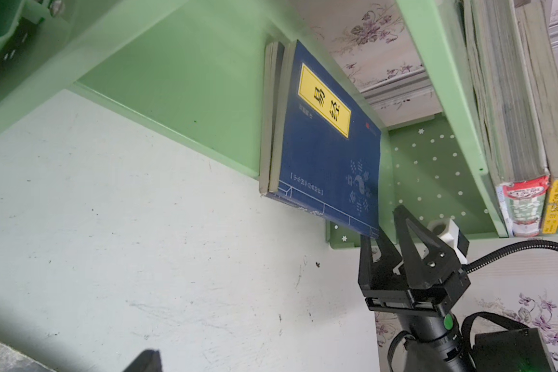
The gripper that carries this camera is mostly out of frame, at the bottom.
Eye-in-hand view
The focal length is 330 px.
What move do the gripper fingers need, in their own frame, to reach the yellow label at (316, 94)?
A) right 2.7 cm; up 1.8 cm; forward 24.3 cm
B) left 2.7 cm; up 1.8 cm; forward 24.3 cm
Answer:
A) right 2.7 cm; up 1.8 cm; forward 24.3 cm
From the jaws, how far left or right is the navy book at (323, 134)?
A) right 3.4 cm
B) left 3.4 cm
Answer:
A) right 3.4 cm
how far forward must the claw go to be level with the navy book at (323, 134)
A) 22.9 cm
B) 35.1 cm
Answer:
A) 22.9 cm
